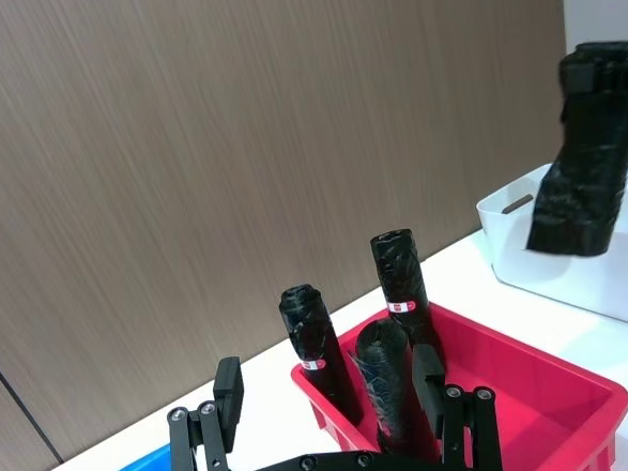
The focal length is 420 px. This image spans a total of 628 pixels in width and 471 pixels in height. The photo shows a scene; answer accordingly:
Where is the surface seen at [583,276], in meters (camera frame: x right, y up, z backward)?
(0.302, -0.046, -0.473)

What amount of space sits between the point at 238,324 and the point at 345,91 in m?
0.364

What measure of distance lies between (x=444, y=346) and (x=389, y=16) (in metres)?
0.461

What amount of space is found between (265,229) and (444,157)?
33.1 centimetres

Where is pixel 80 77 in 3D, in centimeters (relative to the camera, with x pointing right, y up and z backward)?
(-25.5, 17.3, -45.2)

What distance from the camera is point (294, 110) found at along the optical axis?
1.867 ft

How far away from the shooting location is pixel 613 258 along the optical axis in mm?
432

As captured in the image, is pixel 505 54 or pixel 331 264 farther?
pixel 505 54

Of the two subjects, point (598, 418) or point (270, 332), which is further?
point (270, 332)

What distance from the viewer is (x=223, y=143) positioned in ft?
1.756

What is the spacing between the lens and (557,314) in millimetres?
509

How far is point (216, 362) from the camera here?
0.592 meters

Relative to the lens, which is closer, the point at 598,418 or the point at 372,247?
the point at 598,418

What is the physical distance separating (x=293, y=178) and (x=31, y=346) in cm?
37.9

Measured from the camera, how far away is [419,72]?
64.6 cm

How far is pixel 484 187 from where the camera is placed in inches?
29.91

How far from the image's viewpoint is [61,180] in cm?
46.3

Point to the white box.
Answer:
(578,276)
